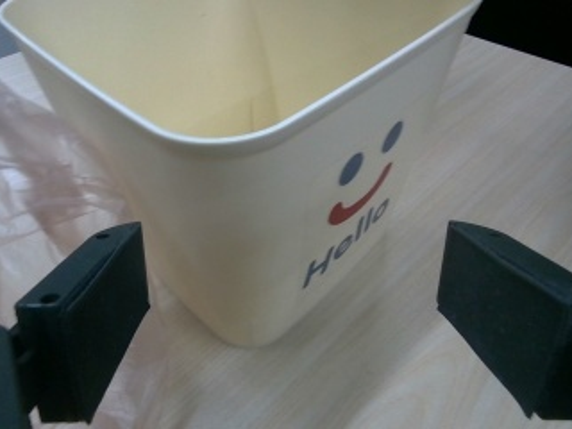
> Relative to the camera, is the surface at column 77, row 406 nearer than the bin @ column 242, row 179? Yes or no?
Yes
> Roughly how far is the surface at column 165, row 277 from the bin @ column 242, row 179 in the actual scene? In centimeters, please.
~12.9 centimeters
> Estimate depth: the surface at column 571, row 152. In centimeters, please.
~32.7 centimeters
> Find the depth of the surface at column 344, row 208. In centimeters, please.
~16.8 centimeters
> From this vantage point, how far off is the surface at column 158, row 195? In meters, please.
~0.128 meters
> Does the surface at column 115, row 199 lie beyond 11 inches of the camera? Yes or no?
No
